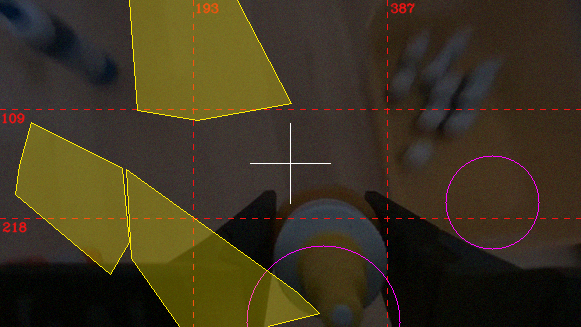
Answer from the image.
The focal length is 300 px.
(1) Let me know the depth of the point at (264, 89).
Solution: 303 millimeters
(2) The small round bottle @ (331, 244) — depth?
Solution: 67 millimeters
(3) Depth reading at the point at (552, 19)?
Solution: 216 millimeters
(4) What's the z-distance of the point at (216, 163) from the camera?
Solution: 294 millimeters
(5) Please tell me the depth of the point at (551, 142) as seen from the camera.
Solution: 228 millimeters
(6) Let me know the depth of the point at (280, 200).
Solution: 284 millimeters
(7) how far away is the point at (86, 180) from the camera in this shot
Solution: 301 millimeters
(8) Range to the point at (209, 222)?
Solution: 286 millimeters
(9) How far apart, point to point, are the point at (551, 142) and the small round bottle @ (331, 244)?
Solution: 256 millimeters
